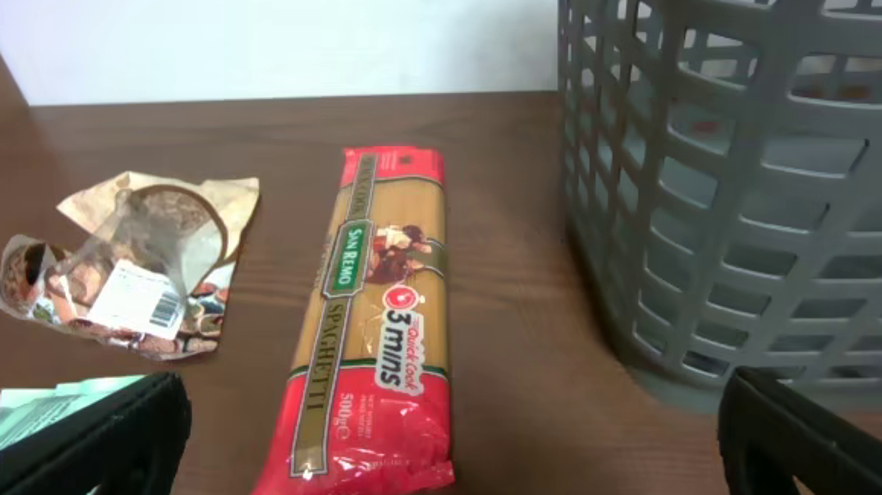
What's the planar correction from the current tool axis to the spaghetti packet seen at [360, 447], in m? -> Left: 0.028 metres, down: 0.115 metres
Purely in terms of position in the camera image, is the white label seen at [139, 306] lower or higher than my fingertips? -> Higher
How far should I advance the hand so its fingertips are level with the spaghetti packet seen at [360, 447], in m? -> 0.085 metres
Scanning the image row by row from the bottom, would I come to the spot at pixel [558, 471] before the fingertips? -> Yes
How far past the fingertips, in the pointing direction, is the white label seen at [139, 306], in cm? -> 18.1 centimetres
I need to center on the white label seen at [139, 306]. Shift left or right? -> Left
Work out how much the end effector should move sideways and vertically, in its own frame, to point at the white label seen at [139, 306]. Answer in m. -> Left: 0.176 metres, down: 0.107 metres
